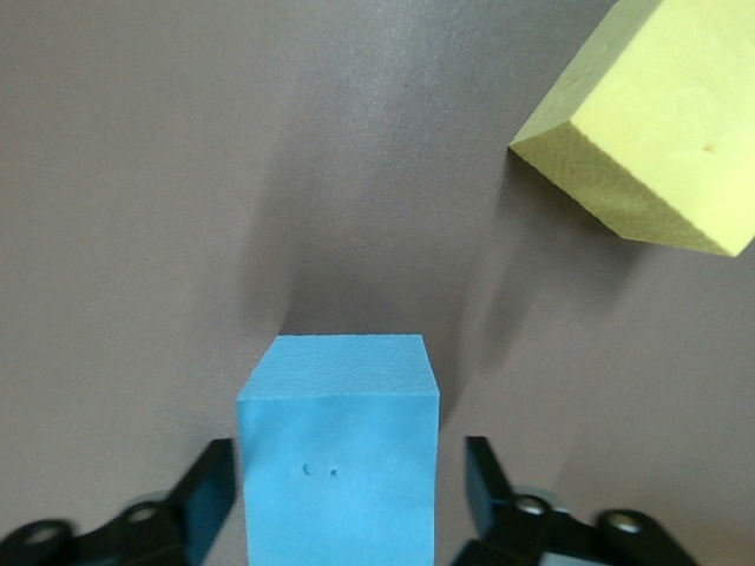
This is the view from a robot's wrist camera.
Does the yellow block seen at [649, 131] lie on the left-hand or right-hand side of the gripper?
The yellow block seen at [649, 131] lies to the gripper's right.
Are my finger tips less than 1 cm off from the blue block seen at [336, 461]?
no
